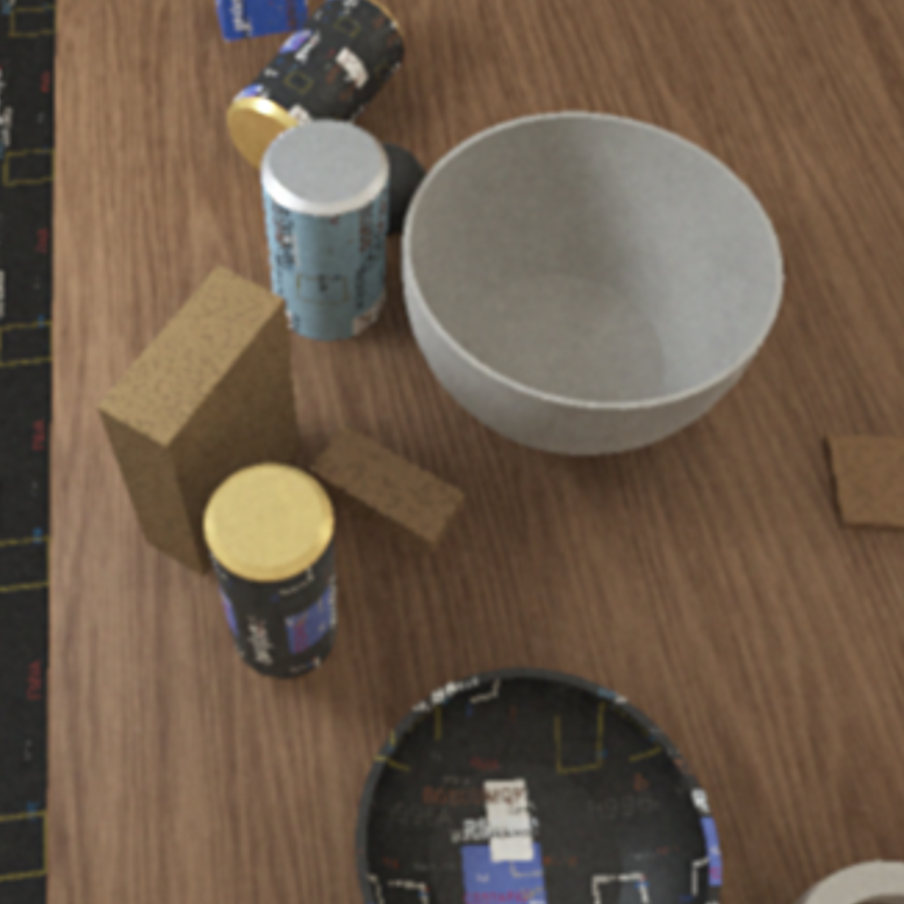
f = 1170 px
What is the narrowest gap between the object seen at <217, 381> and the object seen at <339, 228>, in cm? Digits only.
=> 6.2
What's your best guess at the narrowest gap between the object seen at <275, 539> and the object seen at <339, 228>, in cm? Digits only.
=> 15.1
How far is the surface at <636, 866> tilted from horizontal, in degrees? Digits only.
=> 35
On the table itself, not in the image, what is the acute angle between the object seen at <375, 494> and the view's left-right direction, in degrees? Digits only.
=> 31
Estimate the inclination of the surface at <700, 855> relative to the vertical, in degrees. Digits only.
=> 24
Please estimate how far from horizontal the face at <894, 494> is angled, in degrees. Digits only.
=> 0
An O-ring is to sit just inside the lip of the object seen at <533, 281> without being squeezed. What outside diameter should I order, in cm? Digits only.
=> 18.6
